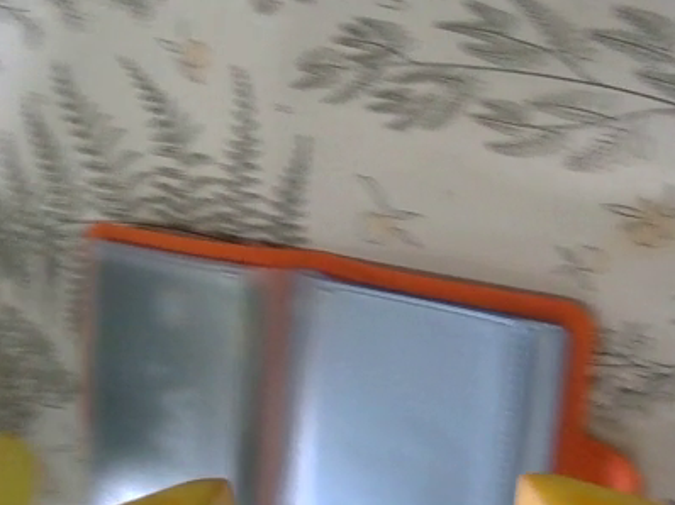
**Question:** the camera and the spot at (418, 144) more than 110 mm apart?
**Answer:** yes

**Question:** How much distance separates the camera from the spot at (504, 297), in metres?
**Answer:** roughly 0.150 m

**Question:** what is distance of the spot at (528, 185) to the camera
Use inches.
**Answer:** roughly 5.8 in

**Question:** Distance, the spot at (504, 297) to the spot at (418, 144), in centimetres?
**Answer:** roughly 4.2 cm

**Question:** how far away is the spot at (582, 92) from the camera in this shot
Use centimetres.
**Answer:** roughly 13.8 cm

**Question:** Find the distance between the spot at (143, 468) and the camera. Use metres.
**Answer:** roughly 0.201 m

